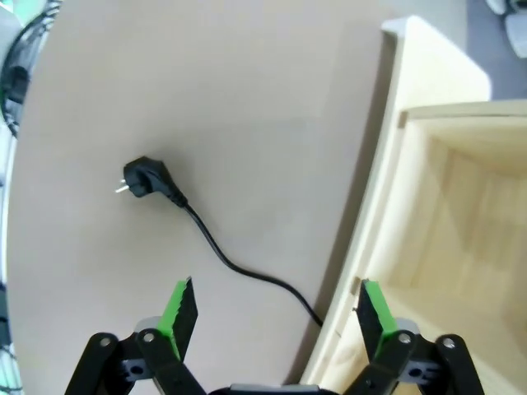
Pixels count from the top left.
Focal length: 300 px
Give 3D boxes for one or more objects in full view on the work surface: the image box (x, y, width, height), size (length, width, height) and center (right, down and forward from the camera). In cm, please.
black power plug cable: [115, 156, 208, 171], [24.4, 4.6, 3.5], [-4.2, 4.2, 30.8] cm

